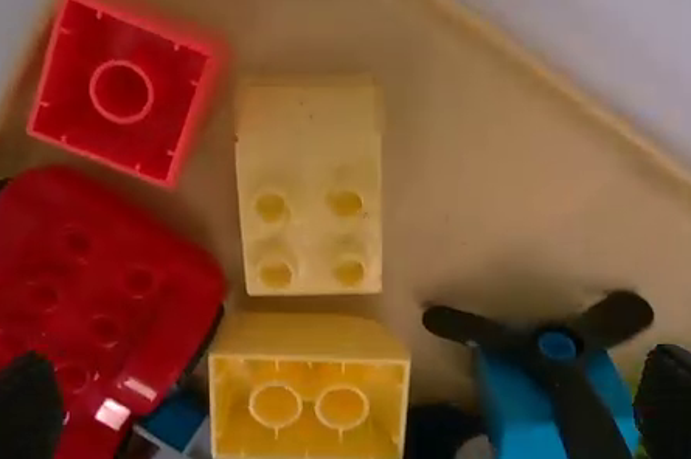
Operator: Answer right or left: where is the pale yellow studded plastic block near (309, 182) relative to the black propeller near (583, 414) in the photo?
Robot: left
Operator: To reach the pale yellow studded plastic block near (309, 182) in this image, which way should the black propeller near (583, 414) go vertically?
Robot: up
